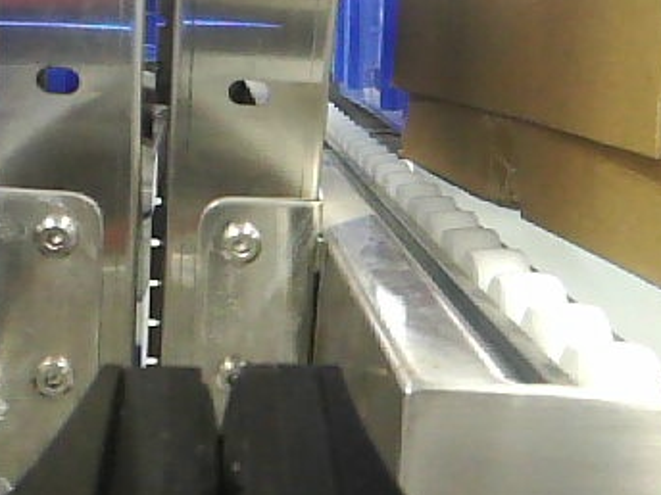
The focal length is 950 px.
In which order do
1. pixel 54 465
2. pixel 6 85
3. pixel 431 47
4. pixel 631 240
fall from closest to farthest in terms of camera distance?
1. pixel 54 465
2. pixel 6 85
3. pixel 631 240
4. pixel 431 47

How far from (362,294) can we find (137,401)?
0.142m

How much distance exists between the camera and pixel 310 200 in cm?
29.0

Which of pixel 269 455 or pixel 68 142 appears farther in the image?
pixel 68 142

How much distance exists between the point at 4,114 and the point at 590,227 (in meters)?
0.236

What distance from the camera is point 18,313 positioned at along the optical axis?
283mm

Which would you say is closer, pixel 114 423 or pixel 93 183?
pixel 114 423

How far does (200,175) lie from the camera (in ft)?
0.937

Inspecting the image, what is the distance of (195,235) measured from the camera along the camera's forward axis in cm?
28.7

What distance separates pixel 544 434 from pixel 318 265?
0.127 metres

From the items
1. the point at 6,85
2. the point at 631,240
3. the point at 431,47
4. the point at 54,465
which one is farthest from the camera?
the point at 431,47

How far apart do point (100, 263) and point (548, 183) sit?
224 millimetres

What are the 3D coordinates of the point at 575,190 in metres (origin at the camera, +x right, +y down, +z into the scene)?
(0.099, -0.024, 0.404)

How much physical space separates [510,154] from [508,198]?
2.7 centimetres

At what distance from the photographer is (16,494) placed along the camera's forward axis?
82 millimetres

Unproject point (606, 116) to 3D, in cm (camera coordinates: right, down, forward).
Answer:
(10.1, -4.9, 36.6)

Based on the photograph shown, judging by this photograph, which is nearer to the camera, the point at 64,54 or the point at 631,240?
the point at 64,54

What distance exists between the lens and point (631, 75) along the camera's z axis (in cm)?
34.4

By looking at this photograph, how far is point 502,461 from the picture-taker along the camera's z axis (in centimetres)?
17.4

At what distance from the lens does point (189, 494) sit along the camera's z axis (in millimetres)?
84

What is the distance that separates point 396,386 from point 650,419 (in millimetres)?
45

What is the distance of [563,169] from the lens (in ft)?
1.355

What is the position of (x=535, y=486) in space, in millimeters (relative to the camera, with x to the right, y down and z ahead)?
(35, 41, 177)
